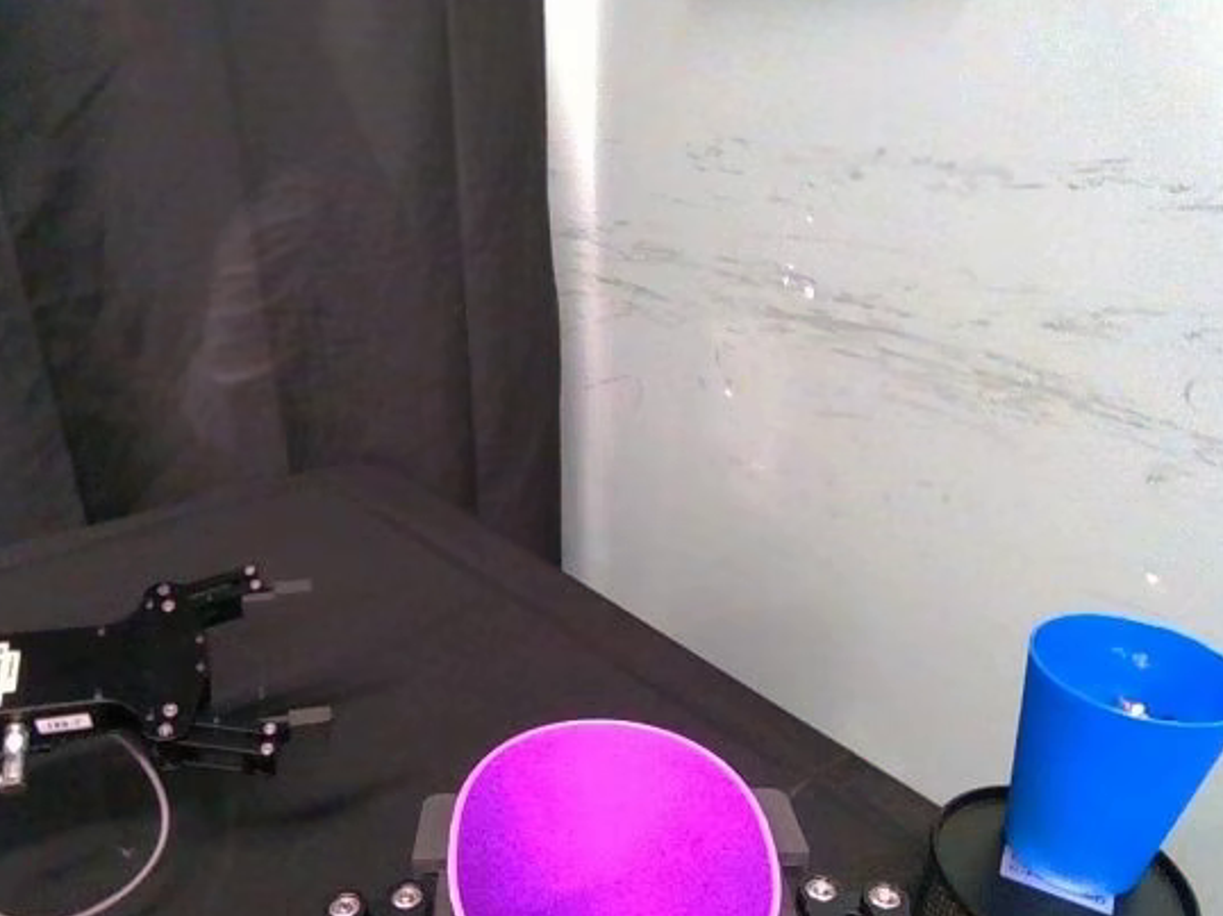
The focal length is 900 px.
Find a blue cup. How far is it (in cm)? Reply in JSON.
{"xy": [1121, 746], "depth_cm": 26.9}
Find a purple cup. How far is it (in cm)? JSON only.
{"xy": [608, 867], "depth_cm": 16.8}
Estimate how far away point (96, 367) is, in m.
0.76
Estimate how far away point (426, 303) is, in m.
0.88
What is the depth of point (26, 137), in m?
0.67
